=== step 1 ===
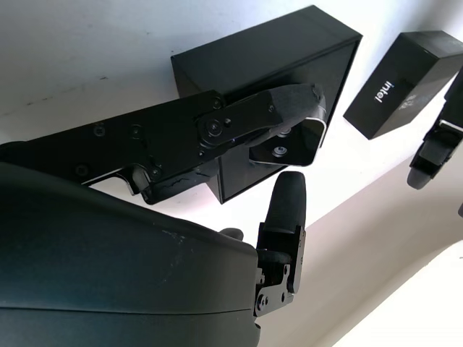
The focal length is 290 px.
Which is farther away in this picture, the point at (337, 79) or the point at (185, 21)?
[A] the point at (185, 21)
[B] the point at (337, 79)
B
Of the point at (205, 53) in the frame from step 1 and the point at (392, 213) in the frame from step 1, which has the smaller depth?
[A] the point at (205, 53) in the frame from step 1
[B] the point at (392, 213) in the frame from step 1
A
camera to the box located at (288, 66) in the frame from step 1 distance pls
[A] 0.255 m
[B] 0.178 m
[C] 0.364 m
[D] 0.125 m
D
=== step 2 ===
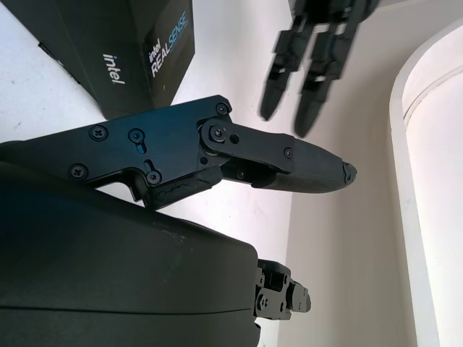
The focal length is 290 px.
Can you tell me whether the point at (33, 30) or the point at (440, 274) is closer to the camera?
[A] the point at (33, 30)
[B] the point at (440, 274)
A
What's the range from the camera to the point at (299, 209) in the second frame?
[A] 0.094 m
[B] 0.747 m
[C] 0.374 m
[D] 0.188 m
B
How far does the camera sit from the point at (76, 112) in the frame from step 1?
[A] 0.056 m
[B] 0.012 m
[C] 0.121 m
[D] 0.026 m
C
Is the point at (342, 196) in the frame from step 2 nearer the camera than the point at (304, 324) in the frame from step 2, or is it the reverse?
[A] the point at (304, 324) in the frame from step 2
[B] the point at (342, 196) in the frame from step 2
A
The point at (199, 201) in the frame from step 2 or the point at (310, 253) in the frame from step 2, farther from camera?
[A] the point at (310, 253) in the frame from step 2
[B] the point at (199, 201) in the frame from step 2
A
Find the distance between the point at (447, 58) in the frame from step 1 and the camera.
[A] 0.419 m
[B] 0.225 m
B
